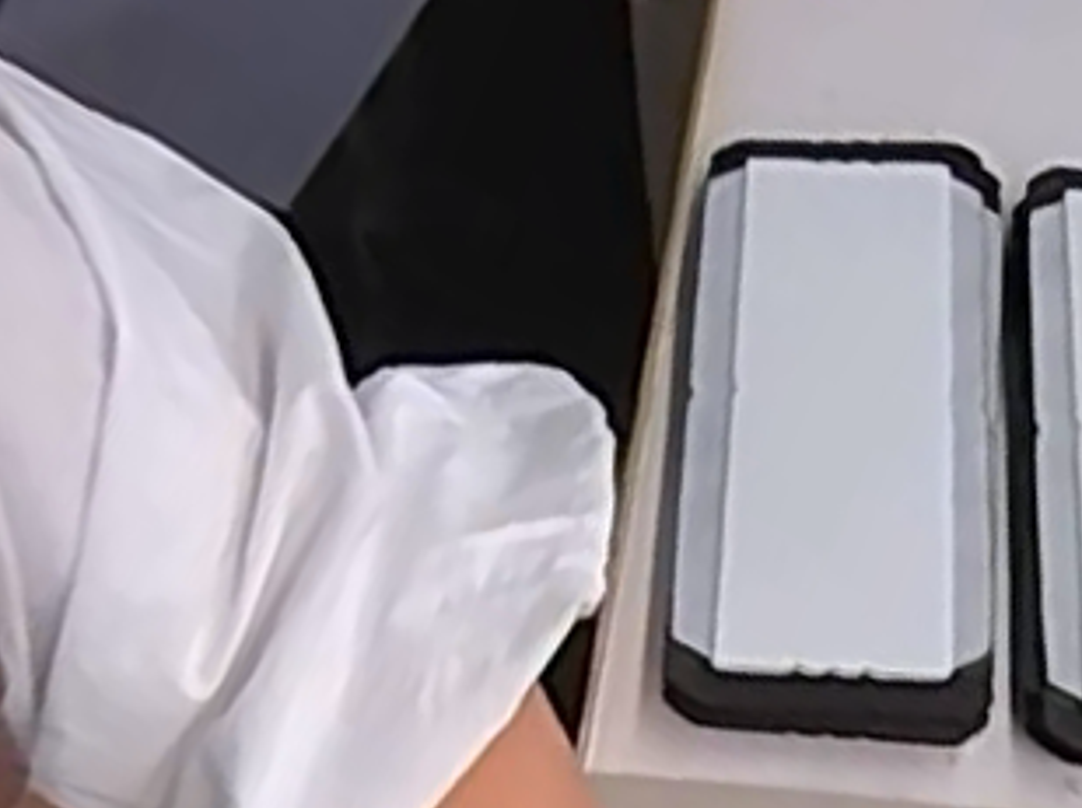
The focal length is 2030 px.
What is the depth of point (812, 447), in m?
0.47
